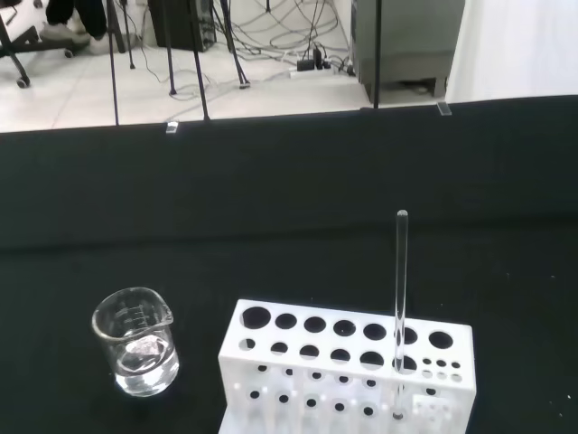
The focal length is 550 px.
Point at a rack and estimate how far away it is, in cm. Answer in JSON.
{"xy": [348, 372], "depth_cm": 48.4}
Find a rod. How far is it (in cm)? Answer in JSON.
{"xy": [400, 288], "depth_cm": 44.3}
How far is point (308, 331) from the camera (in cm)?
55.5
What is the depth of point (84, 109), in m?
2.644
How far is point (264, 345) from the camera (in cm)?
51.1
